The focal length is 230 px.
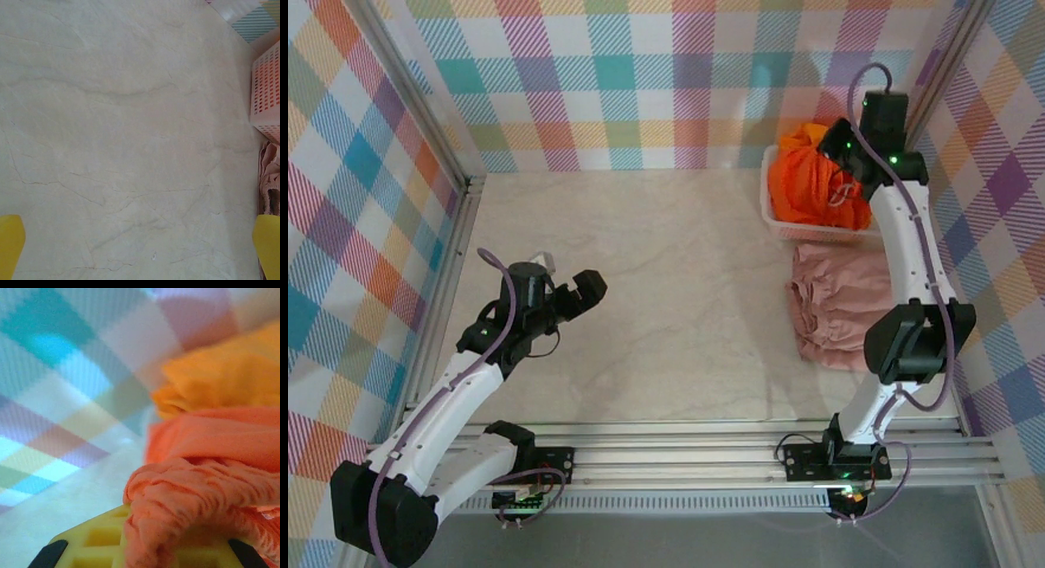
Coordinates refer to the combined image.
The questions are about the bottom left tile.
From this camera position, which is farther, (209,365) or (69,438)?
(69,438)

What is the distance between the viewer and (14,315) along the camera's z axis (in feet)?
0.877

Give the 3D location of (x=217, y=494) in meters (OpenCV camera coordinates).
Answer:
(0.024, 0.021, 0.071)

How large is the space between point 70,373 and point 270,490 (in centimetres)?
32.7

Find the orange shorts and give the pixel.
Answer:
[233, 440]

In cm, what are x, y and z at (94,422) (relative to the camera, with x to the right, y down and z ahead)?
(-8.8, -1.1, 45.1)

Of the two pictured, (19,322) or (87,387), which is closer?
(19,322)

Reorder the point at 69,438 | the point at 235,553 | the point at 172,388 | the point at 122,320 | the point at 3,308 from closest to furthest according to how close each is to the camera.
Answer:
the point at 235,553 < the point at 3,308 < the point at 122,320 < the point at 172,388 < the point at 69,438

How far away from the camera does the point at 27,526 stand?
0.594 metres

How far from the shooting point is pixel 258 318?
34.9cm

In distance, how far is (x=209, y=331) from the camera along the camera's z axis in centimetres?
34.7

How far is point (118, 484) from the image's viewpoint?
1.641 ft

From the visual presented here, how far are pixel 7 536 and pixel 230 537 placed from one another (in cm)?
72.4

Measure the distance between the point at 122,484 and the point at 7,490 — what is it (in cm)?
31.2

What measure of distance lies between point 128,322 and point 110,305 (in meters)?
0.034

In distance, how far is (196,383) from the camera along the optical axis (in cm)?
29.0

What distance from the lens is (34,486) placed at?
0.592 m

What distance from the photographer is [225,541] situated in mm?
61
